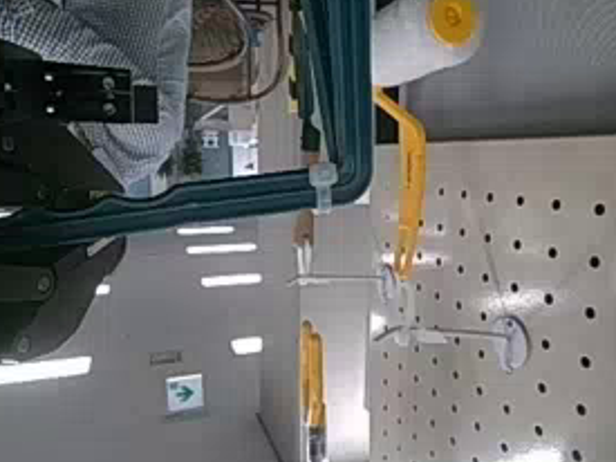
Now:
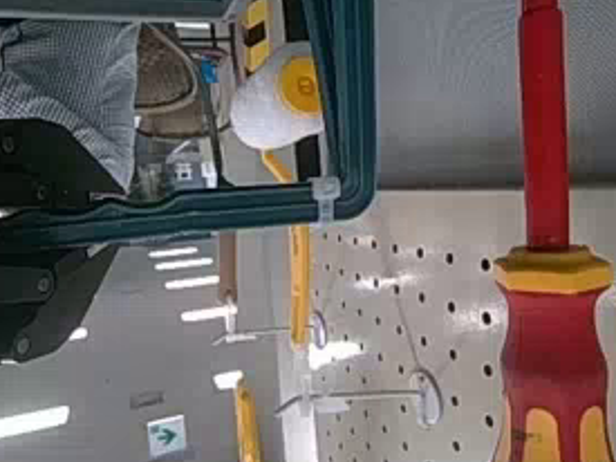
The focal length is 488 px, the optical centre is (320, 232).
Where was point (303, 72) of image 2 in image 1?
[450, 2]
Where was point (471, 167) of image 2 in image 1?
[580, 119]
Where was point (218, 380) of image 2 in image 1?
[235, 344]
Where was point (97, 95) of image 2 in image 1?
[155, 47]
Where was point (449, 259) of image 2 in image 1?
[555, 205]
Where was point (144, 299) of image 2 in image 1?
[164, 262]
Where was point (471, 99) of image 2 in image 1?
[588, 51]
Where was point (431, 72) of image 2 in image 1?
[542, 25]
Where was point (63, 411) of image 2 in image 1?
[86, 361]
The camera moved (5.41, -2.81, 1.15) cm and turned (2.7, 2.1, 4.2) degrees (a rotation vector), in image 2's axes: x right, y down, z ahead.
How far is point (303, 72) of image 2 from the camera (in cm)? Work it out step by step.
Match in image 1: (450, 2)
Lens distortion: small
Corrected for the turn = (450, 2) rotated by (-2.7, -2.1, -4.2) degrees = (413, 23)
Parallax in x = 413 − 303 = 110 px
Pixels from centre = 413 − 320 = 93 px
Depth = (focal length × move right − pixels from centre × move ahead) ÷ parallax = (488 × 5.41 − 93 × 1.15) ÷ 110 = (2640.08 − 106.95) ÷ 110 = 2533.13 ÷ 110 = 23.0 cm
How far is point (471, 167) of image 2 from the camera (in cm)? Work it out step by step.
Match in image 1: (580, 119)
Lens distortion: small
Corrected for the turn = (580, 119) rotated by (-2.7, -2.1, -4.2) degrees = (547, 127)
Parallax in x = 547 − 471 = 76 px
Pixels from centre = 547 − 320 = 227 px
Depth = (focal length × move right − pixels from centre × move ahead) ÷ parallax = (488 × 5.41 − 227 × 1.15) ÷ 76 = (2640.08 − 261.05) ÷ 76 = 2379.03 ÷ 76 = 31.3 cm
